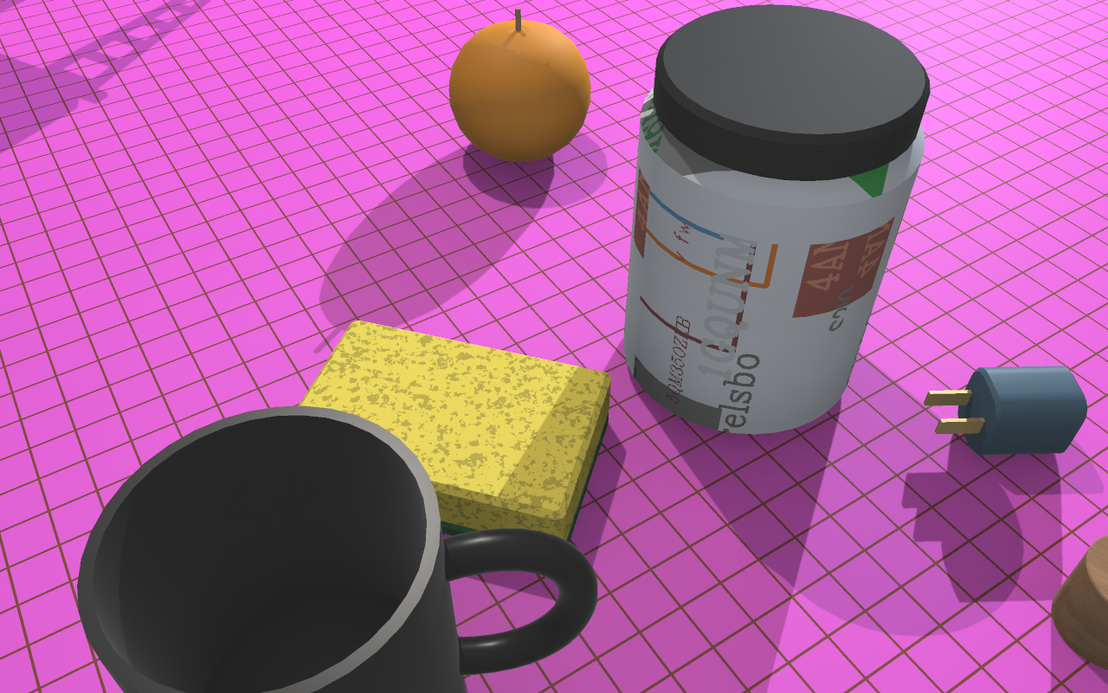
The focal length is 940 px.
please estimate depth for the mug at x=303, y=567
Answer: Around 0.277 m.
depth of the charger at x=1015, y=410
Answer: I'd say 0.310 m.
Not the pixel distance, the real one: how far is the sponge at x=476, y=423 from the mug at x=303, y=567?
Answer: Looks like 0.069 m.
